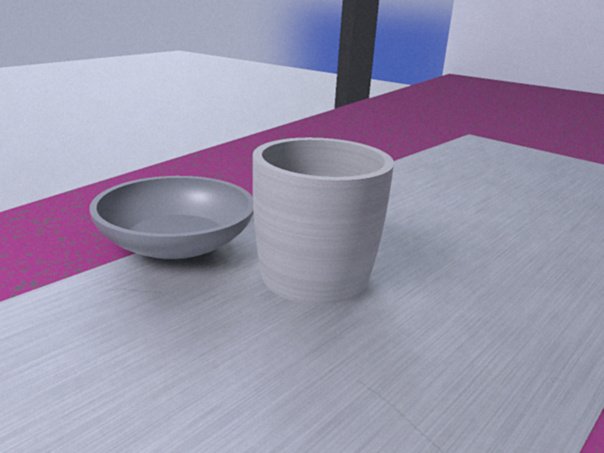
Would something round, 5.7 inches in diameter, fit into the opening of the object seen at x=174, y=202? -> no
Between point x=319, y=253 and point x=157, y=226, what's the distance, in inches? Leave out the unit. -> 4.4
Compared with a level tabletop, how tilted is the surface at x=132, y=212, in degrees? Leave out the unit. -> 41
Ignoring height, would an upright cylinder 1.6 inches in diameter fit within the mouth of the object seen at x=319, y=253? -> yes
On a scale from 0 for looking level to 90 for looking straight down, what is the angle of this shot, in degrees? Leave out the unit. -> 24
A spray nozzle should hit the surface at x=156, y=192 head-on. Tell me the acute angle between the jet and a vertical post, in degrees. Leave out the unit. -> 60
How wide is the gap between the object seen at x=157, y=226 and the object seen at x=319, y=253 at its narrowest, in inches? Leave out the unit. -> 0.3
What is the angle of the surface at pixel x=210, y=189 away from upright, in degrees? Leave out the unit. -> 20
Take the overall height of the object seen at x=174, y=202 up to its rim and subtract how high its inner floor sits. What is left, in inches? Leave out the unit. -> 0.7
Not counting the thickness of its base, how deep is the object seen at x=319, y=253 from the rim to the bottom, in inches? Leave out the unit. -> 2.2
